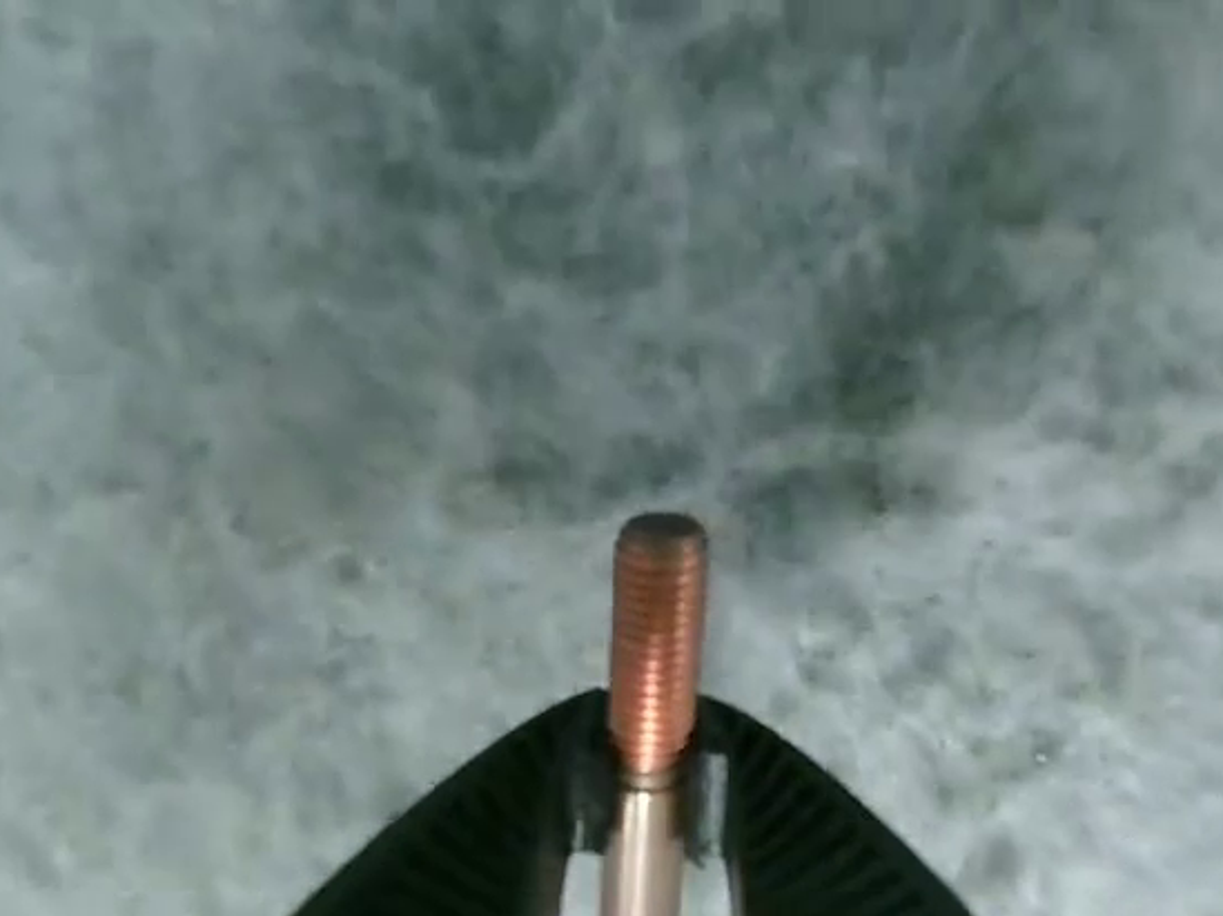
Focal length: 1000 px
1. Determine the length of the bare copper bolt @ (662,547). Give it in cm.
3cm
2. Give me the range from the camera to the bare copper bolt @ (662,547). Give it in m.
0.11m
